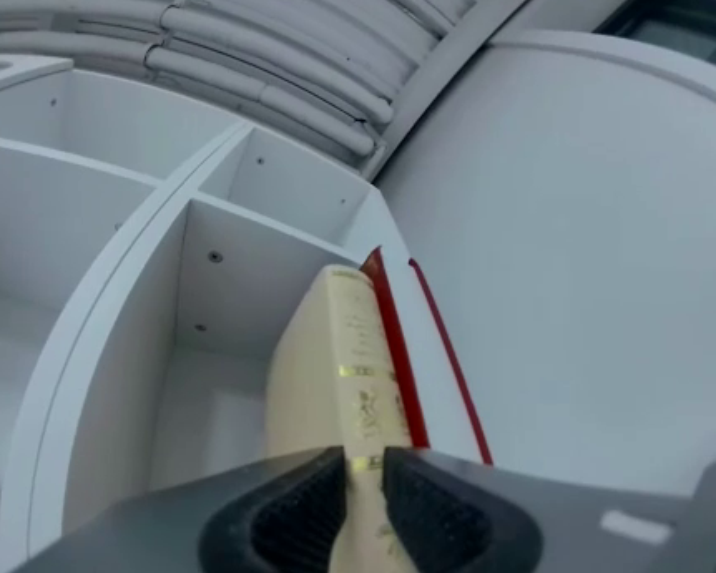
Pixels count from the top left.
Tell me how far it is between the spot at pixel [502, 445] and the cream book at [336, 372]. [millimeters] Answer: Straight line: 510 mm.
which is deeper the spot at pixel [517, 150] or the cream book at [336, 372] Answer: The more distant is the spot at pixel [517, 150].
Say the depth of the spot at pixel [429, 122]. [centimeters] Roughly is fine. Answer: Maybe 114 cm.
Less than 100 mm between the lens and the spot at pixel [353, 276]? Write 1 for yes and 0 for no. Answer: 0
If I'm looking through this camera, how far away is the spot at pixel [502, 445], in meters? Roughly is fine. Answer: The depth is 0.41 m.
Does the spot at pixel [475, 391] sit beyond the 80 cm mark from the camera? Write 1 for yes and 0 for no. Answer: 0
